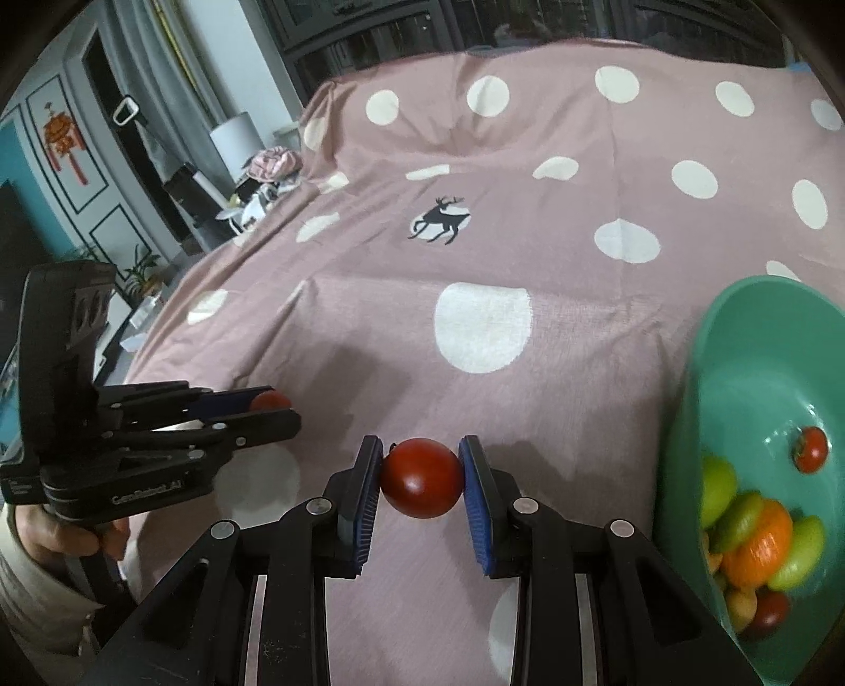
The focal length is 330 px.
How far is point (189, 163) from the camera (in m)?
0.904
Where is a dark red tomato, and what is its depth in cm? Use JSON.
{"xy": [421, 473], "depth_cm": 10.0}
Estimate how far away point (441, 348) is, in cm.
22.3
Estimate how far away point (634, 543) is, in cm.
5.7
